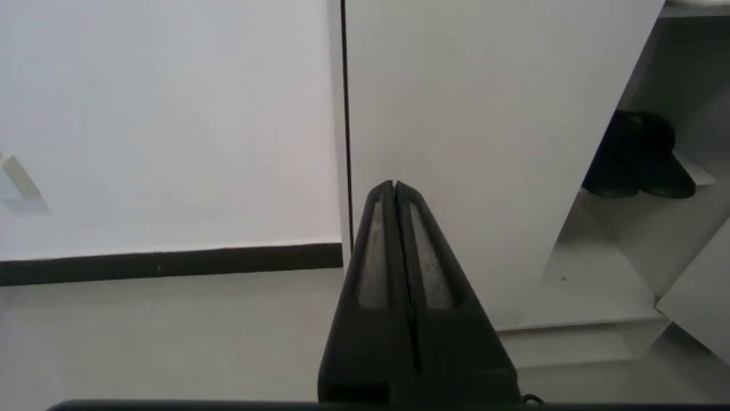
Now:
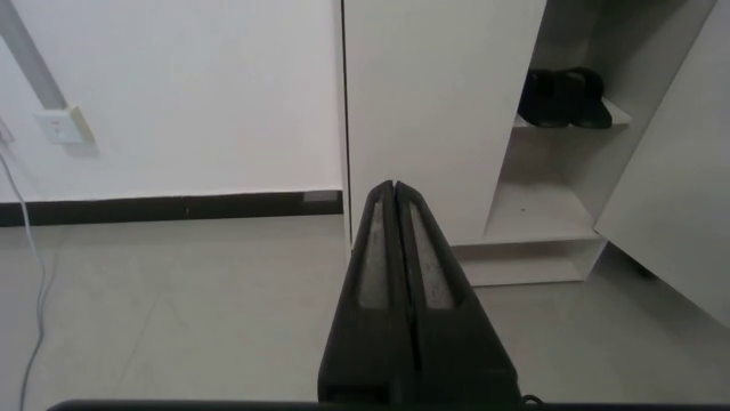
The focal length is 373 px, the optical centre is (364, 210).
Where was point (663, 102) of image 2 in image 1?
out of view
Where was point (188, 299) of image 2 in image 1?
[156, 389]
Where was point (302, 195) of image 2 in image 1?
[296, 249]
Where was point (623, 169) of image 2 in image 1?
[702, 241]
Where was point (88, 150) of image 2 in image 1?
[30, 206]
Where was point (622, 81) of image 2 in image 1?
[701, 129]
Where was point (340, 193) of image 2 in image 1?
[339, 246]
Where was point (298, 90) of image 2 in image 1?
[287, 134]
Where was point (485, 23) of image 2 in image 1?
[554, 76]
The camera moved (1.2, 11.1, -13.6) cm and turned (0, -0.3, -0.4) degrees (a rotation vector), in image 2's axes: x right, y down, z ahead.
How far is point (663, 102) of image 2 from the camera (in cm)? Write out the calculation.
Same point in image 1: out of view, so can't triangulate
Estimated depth ~ 51.8 cm
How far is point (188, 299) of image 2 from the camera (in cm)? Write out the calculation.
Same point in image 1: (156, 389)
Lens distortion: small
Corrected for the turn = (156, 389) rotated by (0, 0.3, 0.4) degrees = (157, 387)
Parallax in y = 387 - 299 = 88 px
Pixels from centre = 387 - 210 = 177 px
Depth = (focal length * move down - pixels from centre * move ahead) / parallax = (373 * 11.1 - 177 * (-13.6)) / 88 = (4140.3 - (-2407.2)) / 88 = 6547.5 / 88 = 74.4 cm
